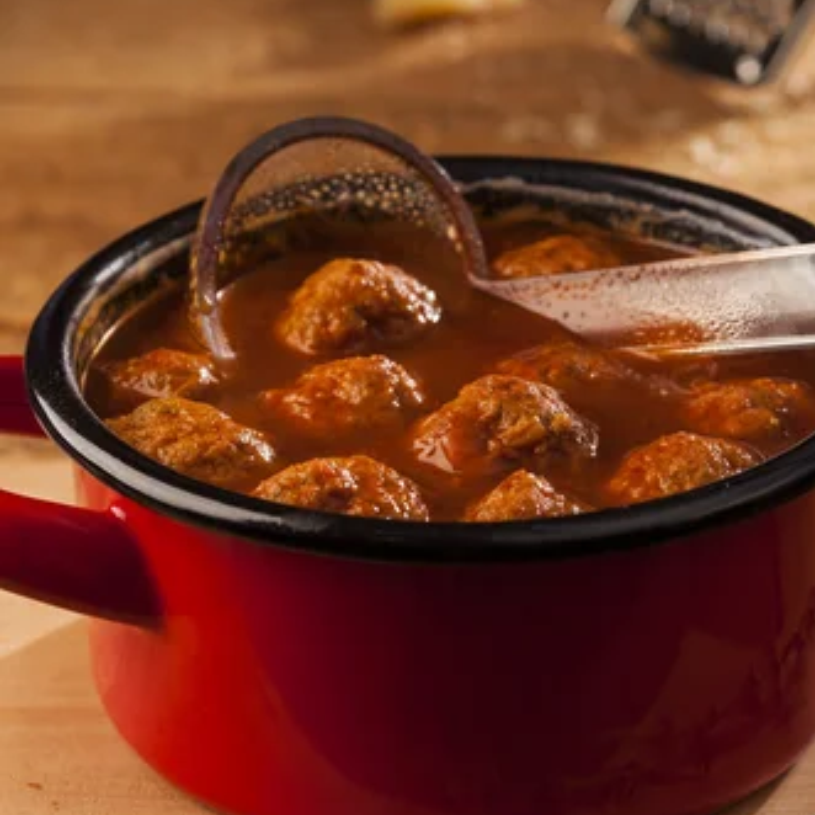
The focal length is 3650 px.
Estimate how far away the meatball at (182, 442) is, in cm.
70.9
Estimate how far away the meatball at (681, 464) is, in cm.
69.9
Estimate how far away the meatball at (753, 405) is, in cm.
72.5
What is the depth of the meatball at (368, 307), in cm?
76.1
